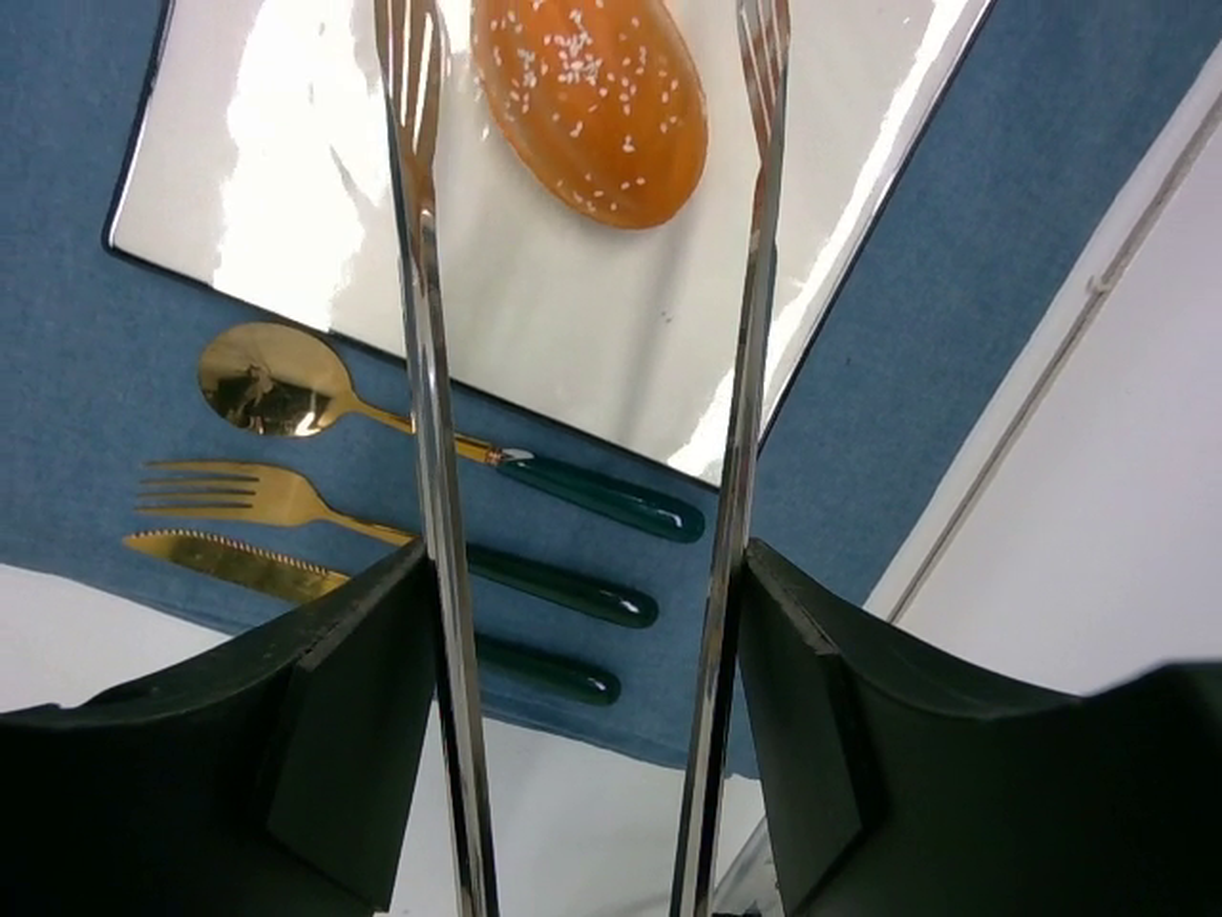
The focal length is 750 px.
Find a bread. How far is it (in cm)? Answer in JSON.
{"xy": [589, 106], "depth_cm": 18.7}
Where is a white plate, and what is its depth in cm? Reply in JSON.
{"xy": [287, 172], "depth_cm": 22.2}
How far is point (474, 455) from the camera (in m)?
0.272
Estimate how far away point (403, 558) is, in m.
0.124
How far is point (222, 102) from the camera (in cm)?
21.3
